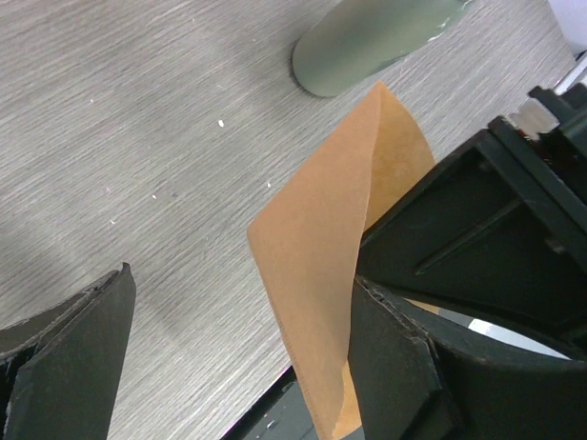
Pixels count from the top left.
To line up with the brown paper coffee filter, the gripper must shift right.
